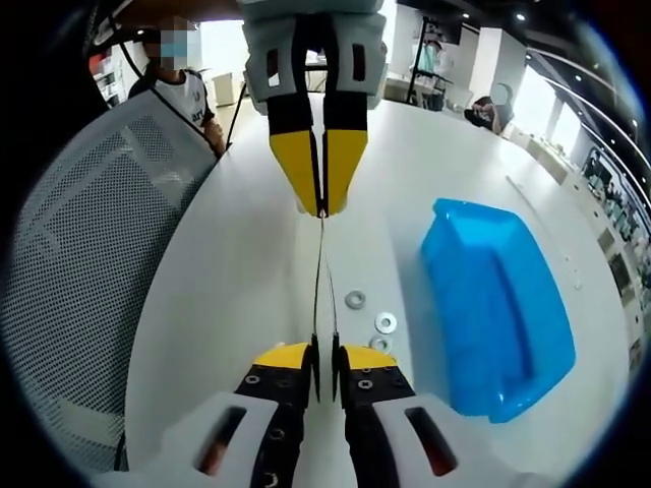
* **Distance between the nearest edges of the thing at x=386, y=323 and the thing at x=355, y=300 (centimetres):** 1.3
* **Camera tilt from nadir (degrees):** 40
